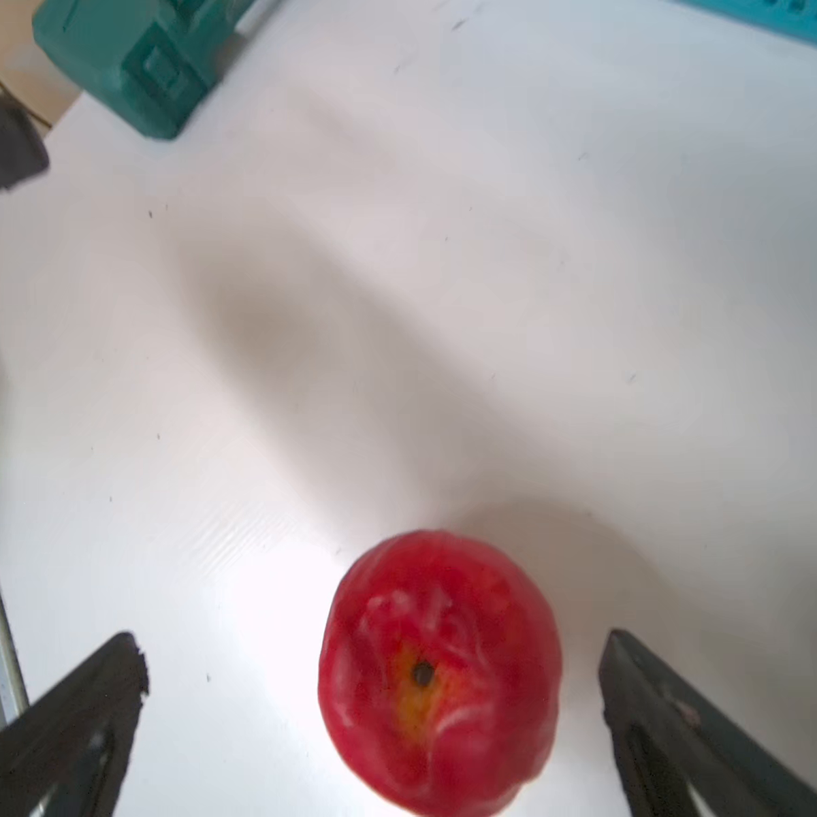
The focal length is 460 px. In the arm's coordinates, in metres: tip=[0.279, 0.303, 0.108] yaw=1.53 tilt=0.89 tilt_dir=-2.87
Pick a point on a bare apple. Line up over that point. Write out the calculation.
Bare apple: pixel (442, 679)
Spot straight below the gripper: (408, 646)
Offset right in the image ≈ 0.009 m
Offset up in the image ≈ -0.008 m
Image right, in the arm's axes = (cos(yaw), sin(yaw)) = (cos(1.53), sin(1.53)) = (0.041, 0.999)
Image up, in the arm's axes = (-sin(yaw), cos(yaw)) = (-0.999, 0.041)
Move = offset right × image right + offset up × image up = 0.009 × (0.041, 0.999) + (-0.008) × (-0.999, 0.041) = (0.008, 0.009) m
Goal = tip + move = (0.279, 0.303) + (0.008, 0.009) = (0.287, 0.312) m
Length of the move = √(0.008² + 0.009²) = 0.012 m
Lined up already (within 0.02 m)? 0.012 < 0.02, so yes
